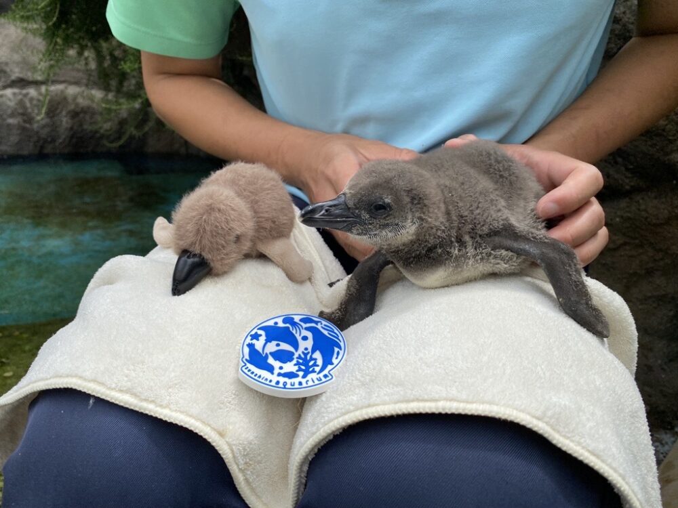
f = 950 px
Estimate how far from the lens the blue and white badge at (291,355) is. Roughly 590 millimeters.
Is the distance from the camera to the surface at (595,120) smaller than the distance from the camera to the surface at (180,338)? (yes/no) No.
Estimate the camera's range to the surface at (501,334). 554 millimeters from the camera.
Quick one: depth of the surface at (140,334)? It's roughly 588 millimeters from the lens.
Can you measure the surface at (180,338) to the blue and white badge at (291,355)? Close to 70 millimeters.
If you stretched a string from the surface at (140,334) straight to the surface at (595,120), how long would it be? About 426 millimeters.
